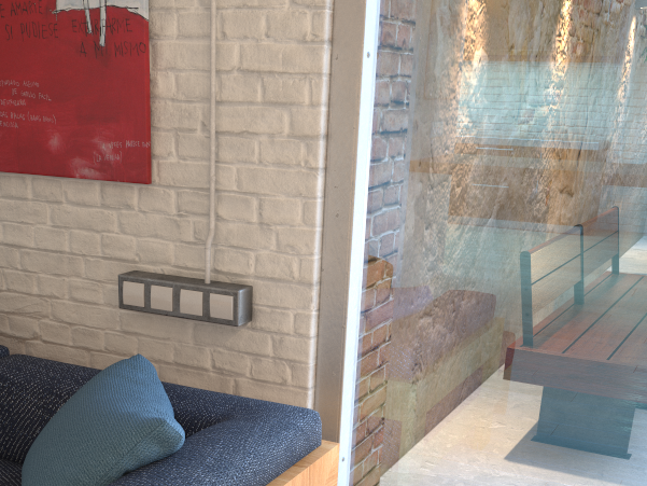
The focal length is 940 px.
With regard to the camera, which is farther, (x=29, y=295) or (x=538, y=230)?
(x=29, y=295)

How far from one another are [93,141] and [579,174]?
4.35 ft

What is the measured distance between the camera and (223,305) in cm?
258

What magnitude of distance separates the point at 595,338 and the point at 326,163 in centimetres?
81

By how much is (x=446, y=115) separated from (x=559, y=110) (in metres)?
0.27

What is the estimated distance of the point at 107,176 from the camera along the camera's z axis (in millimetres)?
2751

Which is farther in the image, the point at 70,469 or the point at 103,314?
the point at 103,314

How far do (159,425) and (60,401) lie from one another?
24.5 inches

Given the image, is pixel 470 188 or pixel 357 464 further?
pixel 357 464

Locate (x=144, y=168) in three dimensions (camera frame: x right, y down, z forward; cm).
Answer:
(-50, -20, 270)

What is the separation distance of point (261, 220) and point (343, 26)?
0.52 metres

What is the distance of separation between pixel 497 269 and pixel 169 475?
1046 millimetres

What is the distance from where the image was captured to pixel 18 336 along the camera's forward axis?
3024mm

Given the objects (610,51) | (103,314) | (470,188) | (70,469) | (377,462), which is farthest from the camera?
(103,314)

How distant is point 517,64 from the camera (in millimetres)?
2380

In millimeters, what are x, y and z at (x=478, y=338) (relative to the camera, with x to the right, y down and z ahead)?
(405, 250, 2488)

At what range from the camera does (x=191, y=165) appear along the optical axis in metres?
2.67

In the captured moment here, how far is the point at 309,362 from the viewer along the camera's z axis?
259 cm

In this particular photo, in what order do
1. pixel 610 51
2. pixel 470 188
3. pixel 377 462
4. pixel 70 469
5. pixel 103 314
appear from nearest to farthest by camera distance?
1. pixel 70 469
2. pixel 610 51
3. pixel 470 188
4. pixel 377 462
5. pixel 103 314

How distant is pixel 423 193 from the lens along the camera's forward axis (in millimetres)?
2507

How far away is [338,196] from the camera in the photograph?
8.33 ft

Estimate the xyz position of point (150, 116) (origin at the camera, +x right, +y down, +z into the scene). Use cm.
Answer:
(-48, -34, 269)

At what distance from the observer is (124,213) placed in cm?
279
